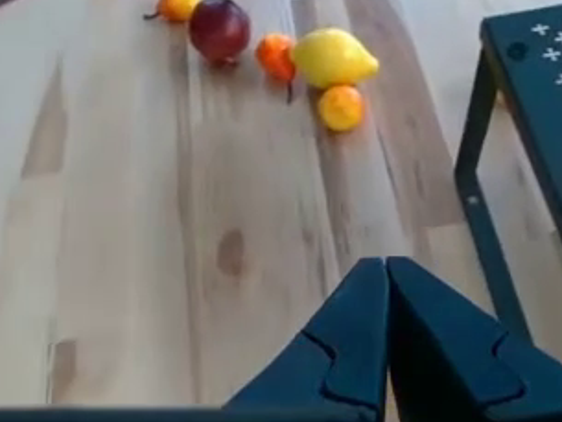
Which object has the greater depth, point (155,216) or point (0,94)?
point (0,94)

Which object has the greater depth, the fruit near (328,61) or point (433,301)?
fruit near (328,61)

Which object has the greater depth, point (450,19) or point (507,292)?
point (450,19)

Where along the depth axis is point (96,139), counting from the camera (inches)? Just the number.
17.6

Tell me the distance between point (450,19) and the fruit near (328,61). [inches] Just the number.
4.7

